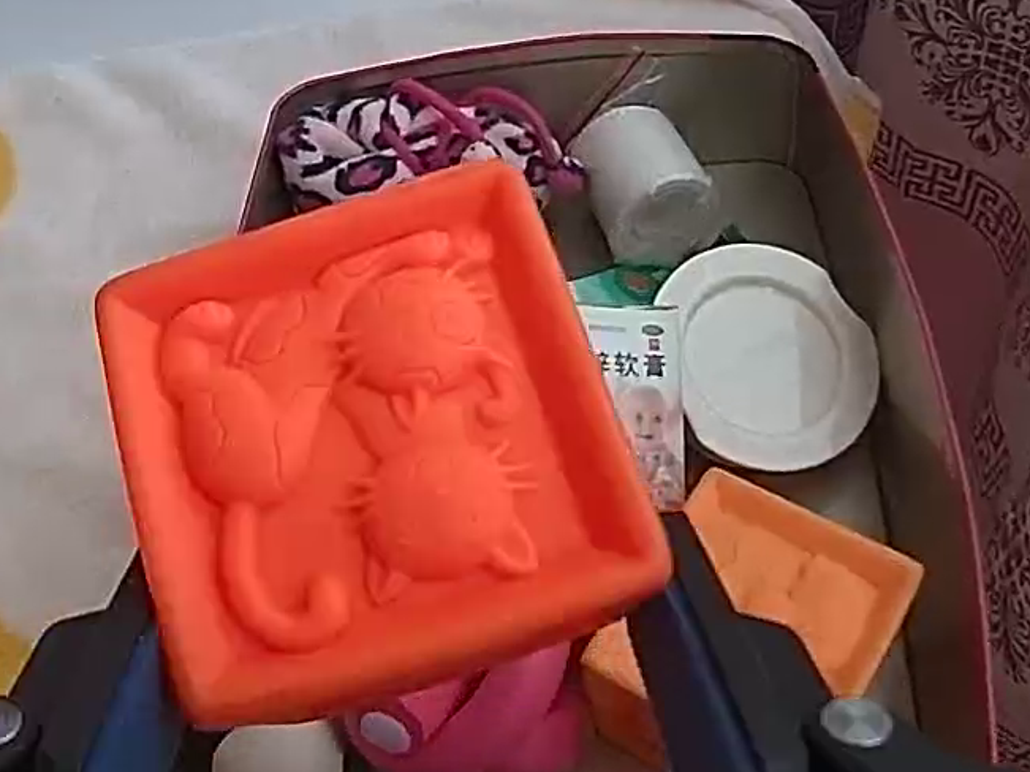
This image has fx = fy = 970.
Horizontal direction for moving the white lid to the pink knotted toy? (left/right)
Left.
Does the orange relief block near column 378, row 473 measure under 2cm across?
No.
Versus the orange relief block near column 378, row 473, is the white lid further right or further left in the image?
Right.
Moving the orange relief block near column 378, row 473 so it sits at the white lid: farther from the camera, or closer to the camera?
Farther.
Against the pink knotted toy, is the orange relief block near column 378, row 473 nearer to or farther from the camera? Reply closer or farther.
Closer.
